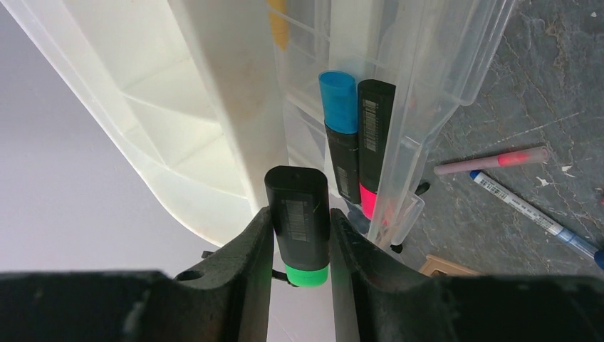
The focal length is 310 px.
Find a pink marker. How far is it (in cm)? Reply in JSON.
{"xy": [531, 156], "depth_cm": 26.4}
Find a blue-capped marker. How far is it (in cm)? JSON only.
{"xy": [567, 236], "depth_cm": 28.4}
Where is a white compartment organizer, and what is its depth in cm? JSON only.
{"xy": [225, 83], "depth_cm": 11.1}
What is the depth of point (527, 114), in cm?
25.5
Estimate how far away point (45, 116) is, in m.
0.397
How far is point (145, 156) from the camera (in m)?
0.293
